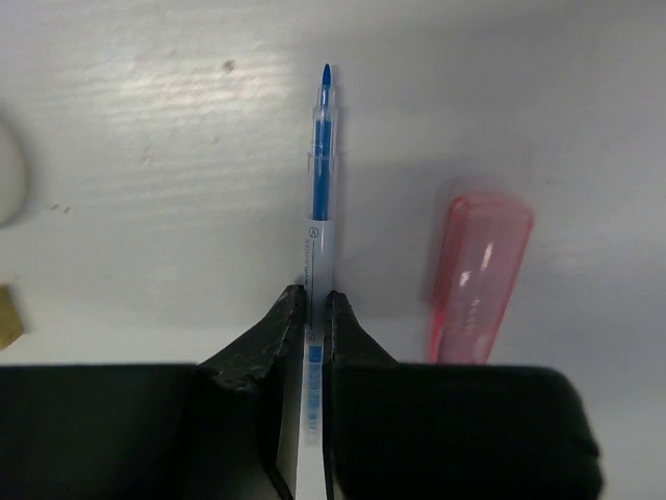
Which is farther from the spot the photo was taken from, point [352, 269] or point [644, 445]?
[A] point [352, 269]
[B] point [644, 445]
B
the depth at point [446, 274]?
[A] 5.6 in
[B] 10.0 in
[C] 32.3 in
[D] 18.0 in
A
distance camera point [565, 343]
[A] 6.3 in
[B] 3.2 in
A
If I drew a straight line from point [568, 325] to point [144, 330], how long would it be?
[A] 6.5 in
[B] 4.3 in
A
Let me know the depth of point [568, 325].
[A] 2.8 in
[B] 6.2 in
B
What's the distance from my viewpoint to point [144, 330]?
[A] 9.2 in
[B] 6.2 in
B
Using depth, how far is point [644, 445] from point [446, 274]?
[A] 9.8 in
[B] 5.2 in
B
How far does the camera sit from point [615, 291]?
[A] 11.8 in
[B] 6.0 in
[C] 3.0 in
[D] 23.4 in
B
